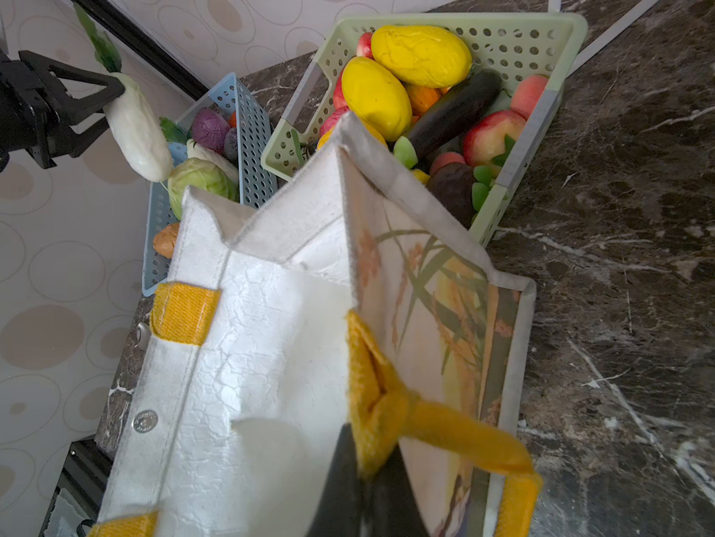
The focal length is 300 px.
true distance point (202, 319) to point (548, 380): 275 mm
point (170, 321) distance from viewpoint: 207 mm
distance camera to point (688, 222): 228 mm
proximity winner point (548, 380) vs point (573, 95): Point (548, 380)
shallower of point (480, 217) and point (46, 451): Point (480, 217)
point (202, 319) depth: 209 mm
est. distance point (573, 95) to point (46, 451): 940 mm
